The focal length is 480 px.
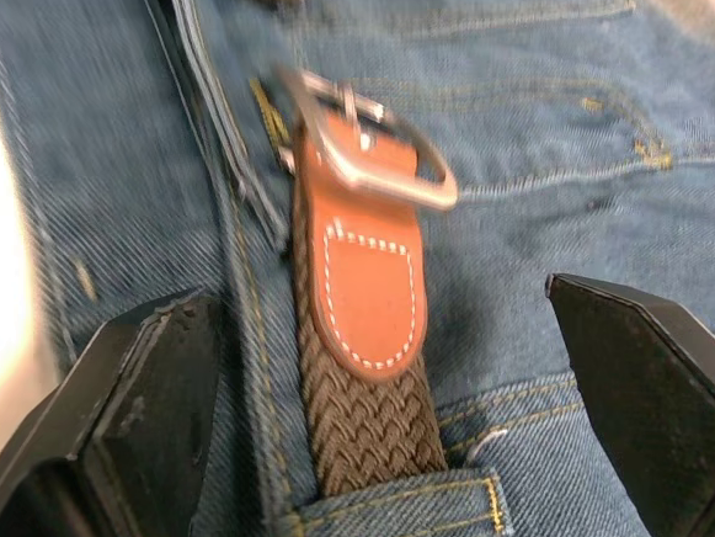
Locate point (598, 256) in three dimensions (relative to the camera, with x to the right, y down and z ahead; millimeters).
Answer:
(74, -4, 148)

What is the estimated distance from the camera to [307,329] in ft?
0.315

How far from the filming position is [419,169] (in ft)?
0.406

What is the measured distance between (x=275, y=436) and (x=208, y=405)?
13mm

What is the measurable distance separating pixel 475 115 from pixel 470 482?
0.113 meters

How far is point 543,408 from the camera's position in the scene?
0.372 feet

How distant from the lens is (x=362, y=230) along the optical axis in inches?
4.17

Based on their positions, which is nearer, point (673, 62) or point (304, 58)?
point (304, 58)

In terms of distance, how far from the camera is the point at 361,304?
0.326ft

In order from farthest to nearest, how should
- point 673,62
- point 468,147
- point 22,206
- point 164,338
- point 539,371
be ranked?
point 673,62, point 468,147, point 539,371, point 22,206, point 164,338

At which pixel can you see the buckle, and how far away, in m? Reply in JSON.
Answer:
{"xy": [367, 133], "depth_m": 0.117}

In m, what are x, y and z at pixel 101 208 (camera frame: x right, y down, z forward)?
(-0.053, -0.012, 0.099)

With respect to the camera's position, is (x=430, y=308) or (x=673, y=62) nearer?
(x=430, y=308)

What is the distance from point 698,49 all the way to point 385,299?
0.853 ft

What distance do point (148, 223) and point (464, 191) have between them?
84mm

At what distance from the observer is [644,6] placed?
0.250 m

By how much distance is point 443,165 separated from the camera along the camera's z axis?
125 mm

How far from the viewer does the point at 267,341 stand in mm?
94
